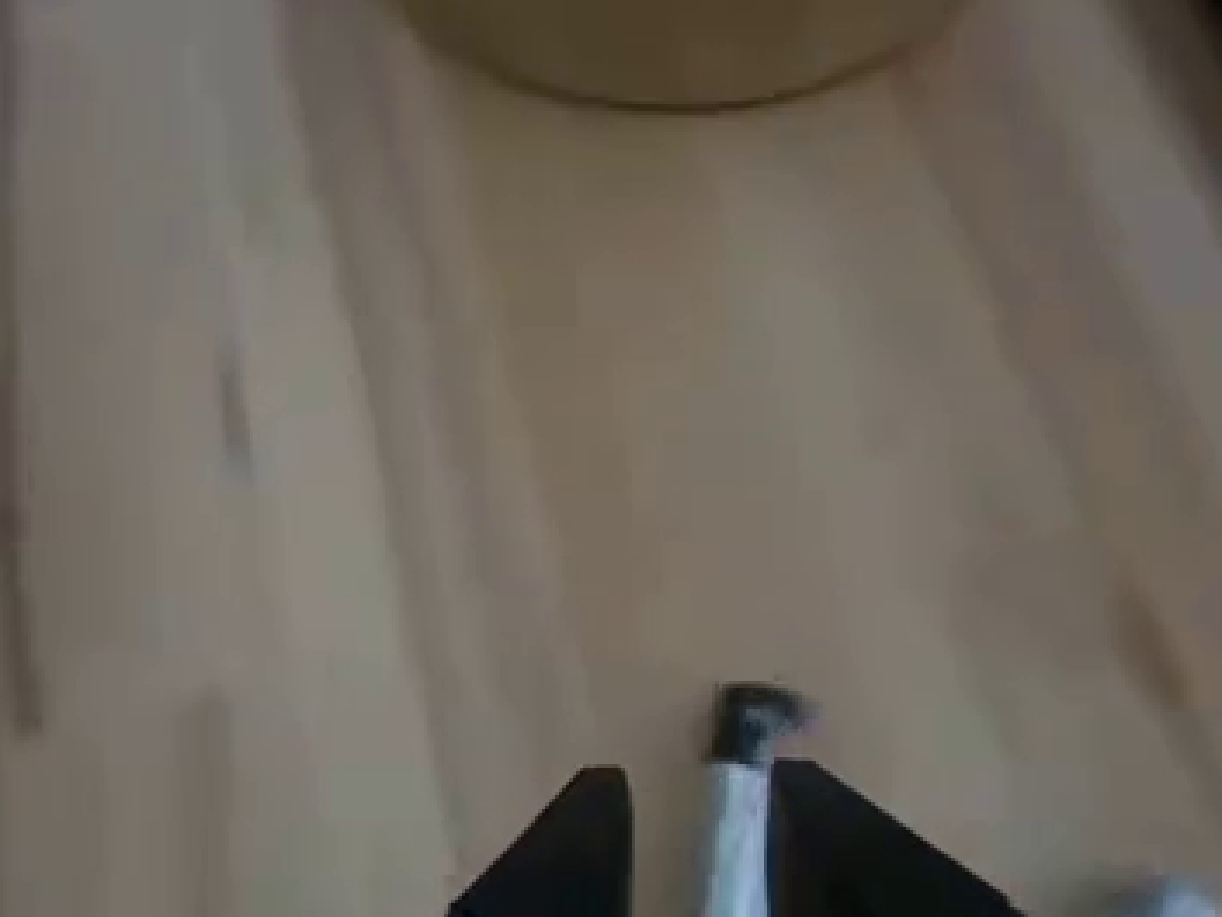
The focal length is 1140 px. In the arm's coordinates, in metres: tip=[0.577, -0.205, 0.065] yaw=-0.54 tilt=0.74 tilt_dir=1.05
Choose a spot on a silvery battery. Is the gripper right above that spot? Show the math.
Silvery battery: at (734, 897)
Where the gripper would land: (641, 899)
Offset right in the image ≈ 0.012 m
Offset up in the image ≈ -0.001 m
Image right, in the arm's axes = (cos(yaw), sin(yaw)) = (cos(-0.54), sin(-0.54)) = (0.858, -0.514)
Image up, in the arm's axes = (-sin(yaw), cos(yaw)) = (0.514, 0.858)
Move = offset right × image right + offset up × image up = 0.012 × (0.858, -0.514) + (-0.001) × (0.514, 0.858) = (0.010, -0.007) m
Goal = tip + move = (0.577, -0.205) + (0.010, -0.007) = (0.587, -0.212) m
Length of the move = √(0.010² + (-0.007)²) = 0.012 m
Lined up (within 0.02 m)? 0.012 < 0.02, so yes
